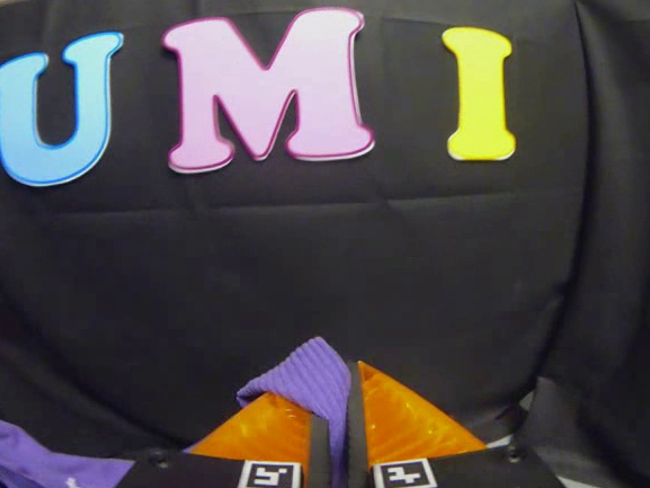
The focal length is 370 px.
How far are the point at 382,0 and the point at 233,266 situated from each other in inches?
24.22

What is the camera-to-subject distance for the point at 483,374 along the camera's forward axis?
0.802 meters

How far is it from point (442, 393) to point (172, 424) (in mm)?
657

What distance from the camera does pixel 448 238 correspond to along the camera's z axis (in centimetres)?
64.2

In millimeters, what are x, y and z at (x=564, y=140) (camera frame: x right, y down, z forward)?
(534, -243, 636)

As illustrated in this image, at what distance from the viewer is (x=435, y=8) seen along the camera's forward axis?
52.7 cm

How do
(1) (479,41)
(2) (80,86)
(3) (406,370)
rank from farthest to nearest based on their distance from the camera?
(3) (406,370), (1) (479,41), (2) (80,86)

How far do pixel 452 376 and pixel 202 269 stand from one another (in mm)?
628

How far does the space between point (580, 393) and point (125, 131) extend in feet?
4.153

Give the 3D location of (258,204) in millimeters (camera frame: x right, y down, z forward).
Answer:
(-108, -71, 572)

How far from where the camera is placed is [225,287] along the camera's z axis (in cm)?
60.7

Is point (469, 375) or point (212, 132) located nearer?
point (212, 132)

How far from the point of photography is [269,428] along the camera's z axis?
0.092 meters

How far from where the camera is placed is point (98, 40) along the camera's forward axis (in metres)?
0.454

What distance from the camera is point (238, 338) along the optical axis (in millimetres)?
643

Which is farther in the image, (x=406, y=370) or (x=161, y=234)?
(x=406, y=370)

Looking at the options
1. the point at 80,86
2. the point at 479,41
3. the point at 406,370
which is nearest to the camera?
the point at 80,86

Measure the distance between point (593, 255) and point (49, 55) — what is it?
1.291m

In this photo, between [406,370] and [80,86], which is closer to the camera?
[80,86]

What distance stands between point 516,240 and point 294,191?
0.468m

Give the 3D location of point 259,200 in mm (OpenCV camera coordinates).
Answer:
(-106, -79, 570)

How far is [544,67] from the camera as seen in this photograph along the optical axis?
0.582m

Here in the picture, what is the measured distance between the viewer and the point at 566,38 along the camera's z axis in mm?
571
